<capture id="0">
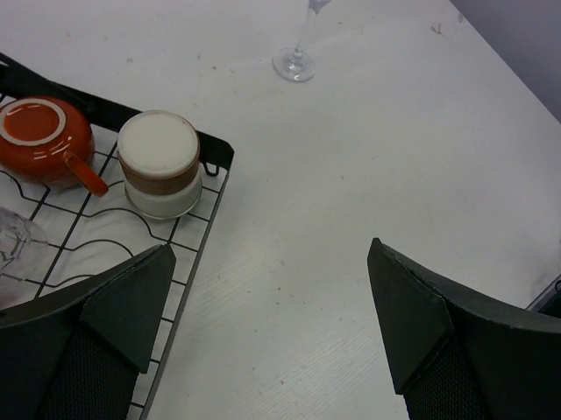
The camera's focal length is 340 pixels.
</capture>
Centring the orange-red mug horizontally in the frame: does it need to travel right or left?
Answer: right
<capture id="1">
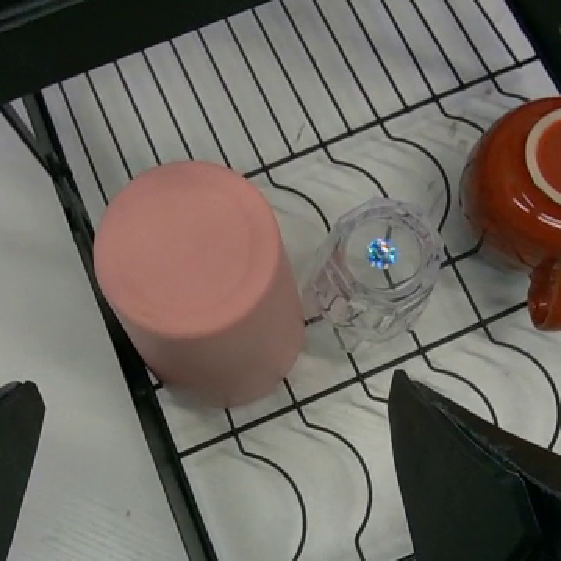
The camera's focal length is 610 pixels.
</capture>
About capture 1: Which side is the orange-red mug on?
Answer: right
